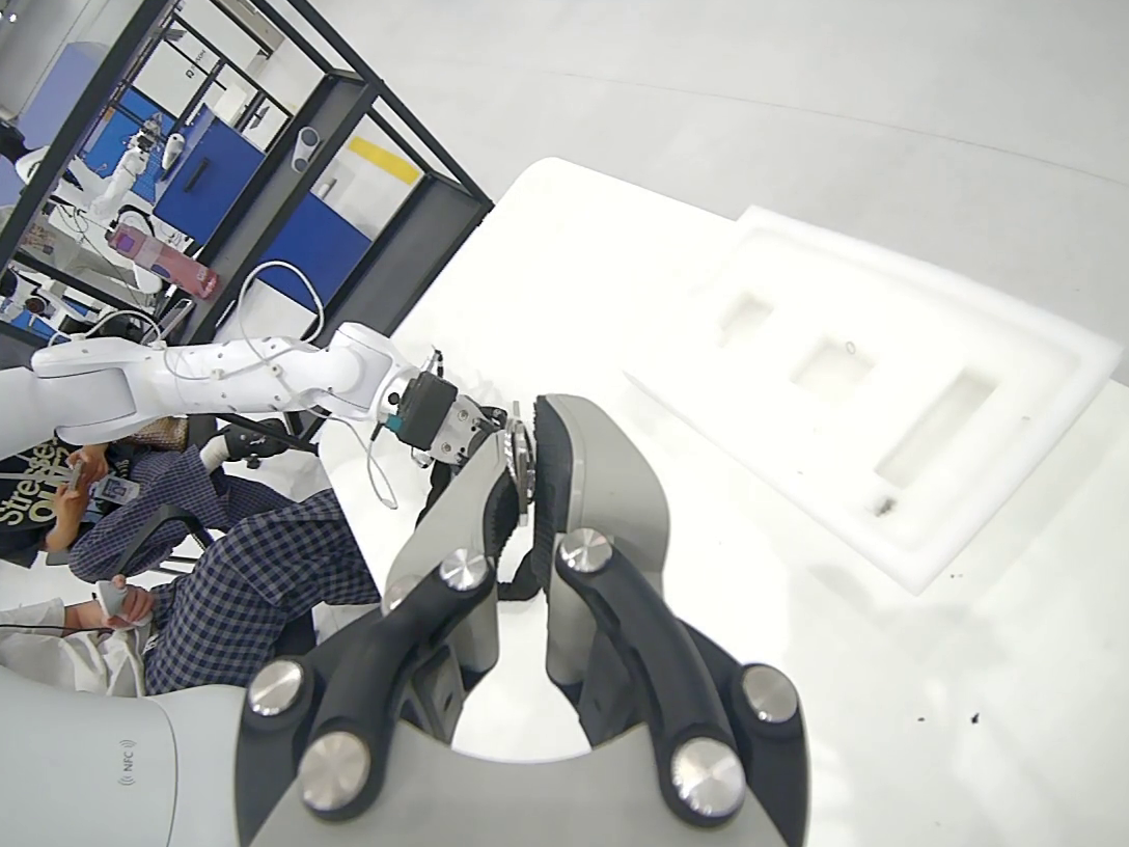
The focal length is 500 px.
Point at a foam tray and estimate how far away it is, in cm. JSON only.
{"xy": [888, 390], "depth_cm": 36.0}
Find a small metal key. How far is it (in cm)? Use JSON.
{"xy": [520, 457], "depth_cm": 11.8}
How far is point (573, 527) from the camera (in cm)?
9.8
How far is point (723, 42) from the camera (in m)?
1.528
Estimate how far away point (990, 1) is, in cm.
106.2
